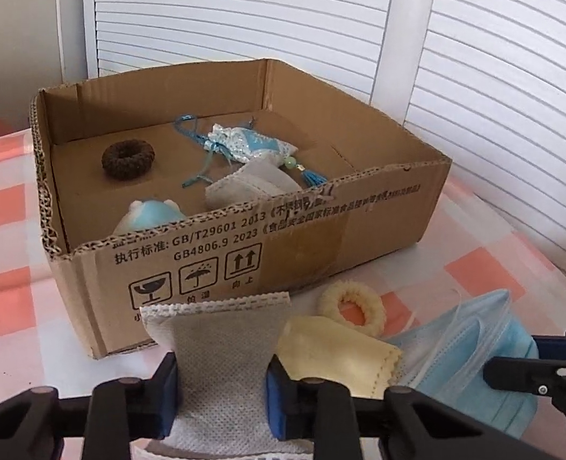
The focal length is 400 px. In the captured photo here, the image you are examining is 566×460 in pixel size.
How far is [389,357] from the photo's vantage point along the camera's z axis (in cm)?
17.0

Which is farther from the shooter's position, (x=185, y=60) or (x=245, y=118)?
(x=185, y=60)

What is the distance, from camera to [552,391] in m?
0.155

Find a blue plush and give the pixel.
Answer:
[149, 216]

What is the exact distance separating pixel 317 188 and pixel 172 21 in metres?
0.650

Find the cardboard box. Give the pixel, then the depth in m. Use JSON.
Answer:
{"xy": [281, 250], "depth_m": 0.212}

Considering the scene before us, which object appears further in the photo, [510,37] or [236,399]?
[510,37]

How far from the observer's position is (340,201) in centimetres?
21.4

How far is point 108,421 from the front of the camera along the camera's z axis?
0.235ft

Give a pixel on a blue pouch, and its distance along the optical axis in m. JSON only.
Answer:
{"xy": [248, 146], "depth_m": 0.314}

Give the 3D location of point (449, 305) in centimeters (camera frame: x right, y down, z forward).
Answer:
(11.8, 5.0, 26.2)

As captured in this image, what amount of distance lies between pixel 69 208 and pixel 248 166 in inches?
5.28

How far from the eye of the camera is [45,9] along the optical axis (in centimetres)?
72.8

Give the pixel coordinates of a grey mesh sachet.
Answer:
(222,347)

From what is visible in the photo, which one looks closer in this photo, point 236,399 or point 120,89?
point 236,399

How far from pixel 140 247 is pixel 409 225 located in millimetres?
191

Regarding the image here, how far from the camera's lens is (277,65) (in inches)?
16.28

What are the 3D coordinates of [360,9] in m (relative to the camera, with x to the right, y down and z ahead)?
(0.116, -0.303, 0.485)

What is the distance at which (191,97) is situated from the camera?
1.286ft

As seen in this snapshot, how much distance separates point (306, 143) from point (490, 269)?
20.5 cm

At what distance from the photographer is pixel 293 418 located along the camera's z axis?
0.310 feet

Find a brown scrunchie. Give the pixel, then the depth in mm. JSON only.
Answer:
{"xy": [128, 159], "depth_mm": 290}
